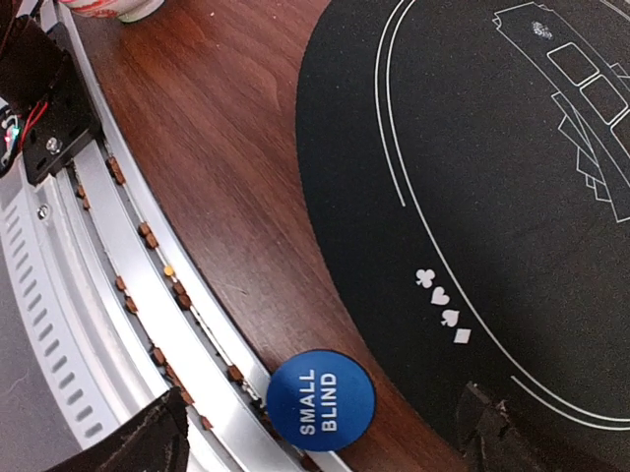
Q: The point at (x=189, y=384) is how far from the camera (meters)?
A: 0.143
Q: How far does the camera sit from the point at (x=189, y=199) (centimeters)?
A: 16.9
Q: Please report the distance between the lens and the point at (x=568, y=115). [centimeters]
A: 16.7
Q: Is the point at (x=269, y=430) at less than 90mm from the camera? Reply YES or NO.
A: NO
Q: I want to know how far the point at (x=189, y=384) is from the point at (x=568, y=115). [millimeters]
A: 273
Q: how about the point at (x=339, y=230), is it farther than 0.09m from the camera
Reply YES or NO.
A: YES
